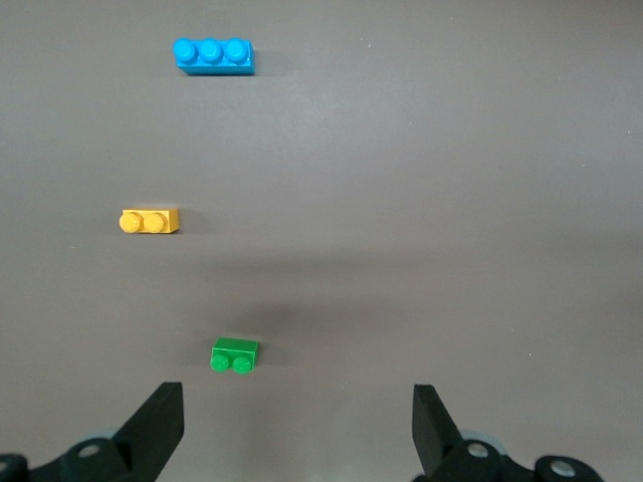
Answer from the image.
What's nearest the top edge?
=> A blue toy brick
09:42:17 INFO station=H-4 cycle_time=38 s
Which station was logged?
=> H-4
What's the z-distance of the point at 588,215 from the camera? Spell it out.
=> fifty-nine centimetres
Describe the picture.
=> Three toy bricks, one blue, one yellow and one green, lie spread out on a plain grey surface, with two black gripper fingers at the bottom.
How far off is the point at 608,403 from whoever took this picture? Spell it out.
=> sixty-five centimetres
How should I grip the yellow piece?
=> Close the jaws gently on two opposite flat sides, keeping clear of the studs.
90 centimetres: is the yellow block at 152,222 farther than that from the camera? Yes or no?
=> no
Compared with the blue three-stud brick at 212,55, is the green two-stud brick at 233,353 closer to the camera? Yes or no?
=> no
